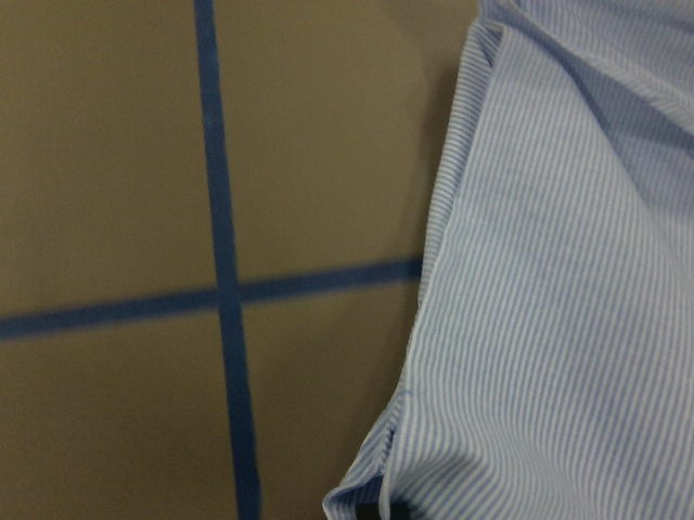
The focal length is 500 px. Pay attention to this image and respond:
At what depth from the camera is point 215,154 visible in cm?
23.6

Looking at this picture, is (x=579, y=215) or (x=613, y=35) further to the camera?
(x=613, y=35)

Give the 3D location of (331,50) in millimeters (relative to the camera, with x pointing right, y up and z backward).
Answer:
(-8, 107, -254)

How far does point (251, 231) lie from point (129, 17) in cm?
13.7

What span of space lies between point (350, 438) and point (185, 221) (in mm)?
117

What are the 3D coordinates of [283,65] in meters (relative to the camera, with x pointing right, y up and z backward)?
(-0.032, 0.098, -0.251)

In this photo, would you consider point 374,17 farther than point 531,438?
Yes

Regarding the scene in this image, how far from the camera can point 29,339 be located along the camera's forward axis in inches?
8.34

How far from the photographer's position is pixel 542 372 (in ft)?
0.644

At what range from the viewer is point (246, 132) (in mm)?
239

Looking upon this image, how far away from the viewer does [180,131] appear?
23.8cm

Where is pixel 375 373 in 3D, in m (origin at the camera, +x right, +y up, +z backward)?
(0.011, -0.044, -0.201)

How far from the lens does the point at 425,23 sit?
257mm

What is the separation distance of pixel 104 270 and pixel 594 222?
0.207m

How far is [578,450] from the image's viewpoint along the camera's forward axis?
0.190 metres

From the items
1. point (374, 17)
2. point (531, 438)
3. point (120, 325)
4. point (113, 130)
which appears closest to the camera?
point (531, 438)

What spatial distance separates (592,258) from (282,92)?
15.9 cm

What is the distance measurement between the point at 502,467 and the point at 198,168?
0.177 m

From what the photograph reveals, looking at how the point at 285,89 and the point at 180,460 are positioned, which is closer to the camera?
the point at 180,460

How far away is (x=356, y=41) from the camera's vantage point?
255 millimetres

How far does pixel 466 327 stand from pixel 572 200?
0.227 ft

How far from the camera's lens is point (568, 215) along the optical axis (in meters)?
0.206

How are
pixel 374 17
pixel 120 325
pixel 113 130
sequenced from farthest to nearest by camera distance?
pixel 374 17 → pixel 113 130 → pixel 120 325
